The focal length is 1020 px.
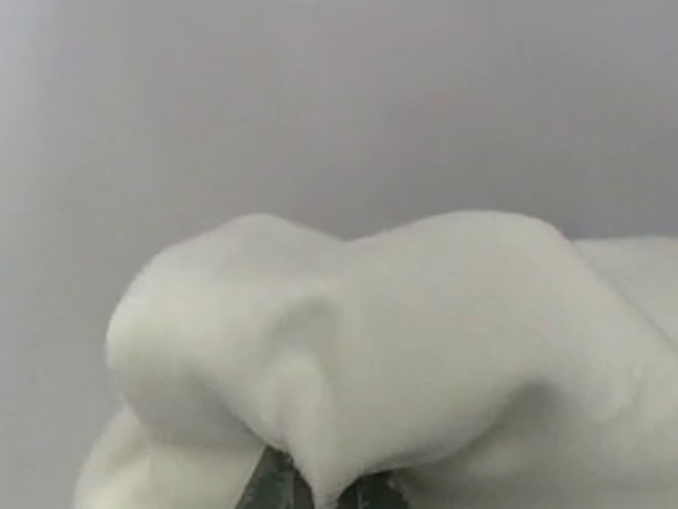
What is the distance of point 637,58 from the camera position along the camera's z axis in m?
0.512

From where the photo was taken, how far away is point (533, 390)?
139mm

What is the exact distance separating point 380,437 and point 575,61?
1.347ft

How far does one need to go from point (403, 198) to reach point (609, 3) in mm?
137

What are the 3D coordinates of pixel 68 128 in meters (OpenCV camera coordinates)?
(-0.122, -0.056, 0.463)

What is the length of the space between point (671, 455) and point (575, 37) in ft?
1.247

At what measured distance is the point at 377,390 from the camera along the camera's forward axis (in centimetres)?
13.0

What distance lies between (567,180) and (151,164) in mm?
221

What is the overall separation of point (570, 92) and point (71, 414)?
325 mm

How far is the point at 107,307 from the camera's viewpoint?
0.533 metres

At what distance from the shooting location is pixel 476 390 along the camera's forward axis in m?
0.134

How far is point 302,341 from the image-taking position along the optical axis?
5.37 inches

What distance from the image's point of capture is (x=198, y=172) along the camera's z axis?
19.47 inches

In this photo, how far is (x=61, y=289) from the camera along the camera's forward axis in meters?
0.519

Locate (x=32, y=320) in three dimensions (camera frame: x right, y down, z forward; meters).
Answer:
(-0.160, 0.035, 0.528)

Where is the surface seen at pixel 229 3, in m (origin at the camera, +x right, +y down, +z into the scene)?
(-0.047, -0.106, 0.444)

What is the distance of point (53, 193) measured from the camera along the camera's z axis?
483 millimetres
